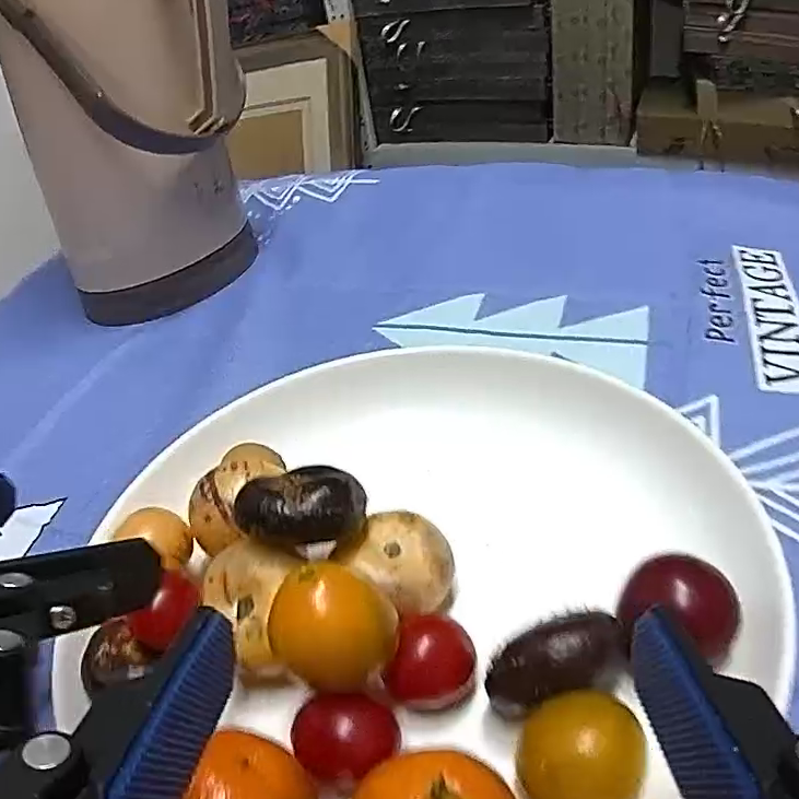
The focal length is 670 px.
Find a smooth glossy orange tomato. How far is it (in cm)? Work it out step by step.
Pixel: (335, 626)
Edges: (277, 592), (384, 663)
Size in pixels = √((384 - 277)² + (663 - 592)²) = 128 px
True size ≈ 3.6 cm
Distance from the camera = focal length · true size / size in pixels = 670 · 3.6 / 128 = 18.8 cm
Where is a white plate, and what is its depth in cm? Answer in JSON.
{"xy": [553, 473], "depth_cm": 28.0}
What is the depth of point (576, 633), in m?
0.181
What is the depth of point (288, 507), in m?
0.207
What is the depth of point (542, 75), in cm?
118.6
